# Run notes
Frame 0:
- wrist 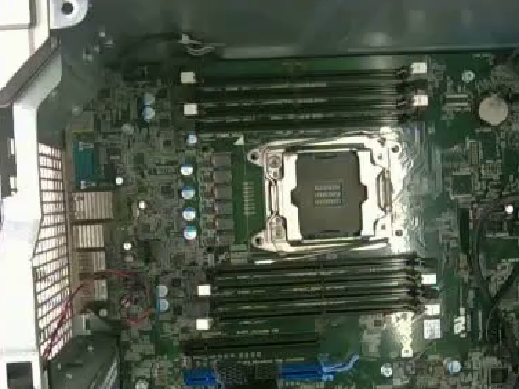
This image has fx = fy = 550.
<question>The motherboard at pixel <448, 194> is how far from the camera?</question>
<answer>I'd estimate 14.7 inches.</answer>
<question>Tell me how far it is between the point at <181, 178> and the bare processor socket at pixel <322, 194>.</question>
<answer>I'd say 3.7 inches.</answer>
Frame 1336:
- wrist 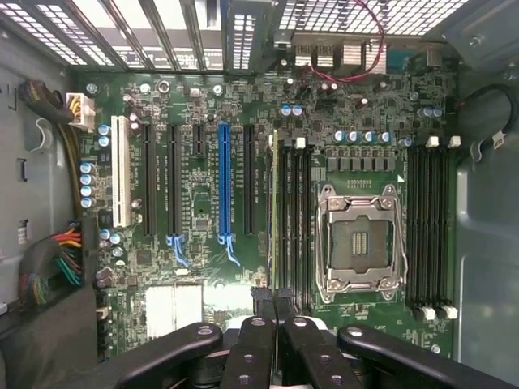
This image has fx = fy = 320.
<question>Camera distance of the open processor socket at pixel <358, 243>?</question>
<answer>Roughly 10.9 inches.</answer>
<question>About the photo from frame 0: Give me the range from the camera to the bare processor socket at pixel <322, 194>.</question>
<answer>I'd estimate 14.2 inches.</answer>
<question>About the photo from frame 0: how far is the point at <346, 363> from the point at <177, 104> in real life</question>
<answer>My estimate is 8.0 inches.</answer>
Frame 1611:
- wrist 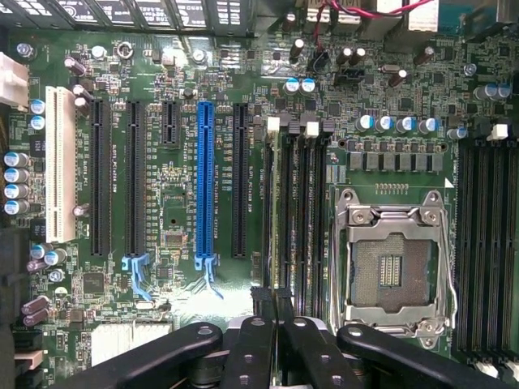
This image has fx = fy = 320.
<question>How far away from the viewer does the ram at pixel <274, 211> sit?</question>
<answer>Estimated at 7.6 inches.</answer>
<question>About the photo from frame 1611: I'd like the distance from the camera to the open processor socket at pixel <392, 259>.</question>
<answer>It's 7.9 inches away.</answer>
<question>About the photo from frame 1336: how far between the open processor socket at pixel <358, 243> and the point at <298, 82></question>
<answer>Somewhere around 5.8 inches.</answer>
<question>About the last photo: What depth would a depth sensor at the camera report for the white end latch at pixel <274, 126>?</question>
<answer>7.0 inches, roughly.</answer>
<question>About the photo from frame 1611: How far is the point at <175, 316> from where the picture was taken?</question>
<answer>Depth: 7.7 inches.</answer>
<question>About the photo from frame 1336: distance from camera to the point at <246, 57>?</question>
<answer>It's roughly 9.1 inches from the lens.</answer>
